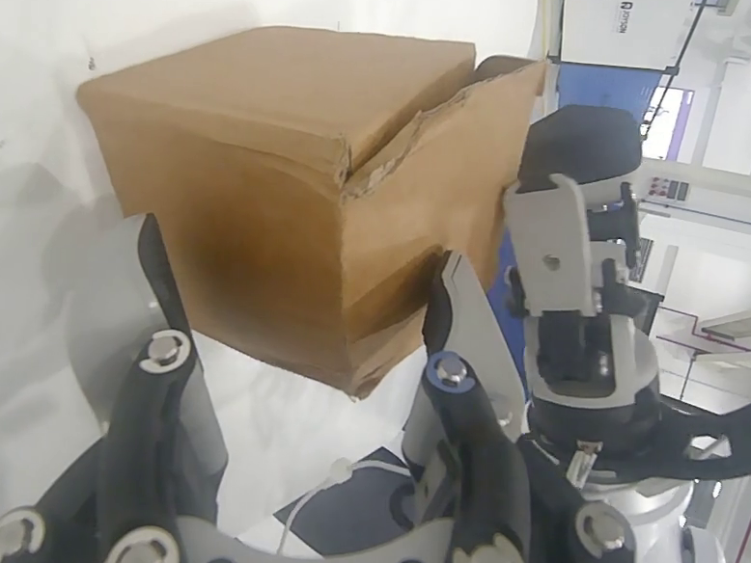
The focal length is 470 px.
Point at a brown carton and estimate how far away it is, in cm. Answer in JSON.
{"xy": [307, 173], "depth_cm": 9.1}
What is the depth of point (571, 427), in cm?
20.2
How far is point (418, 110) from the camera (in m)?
0.111
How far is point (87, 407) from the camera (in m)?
0.149
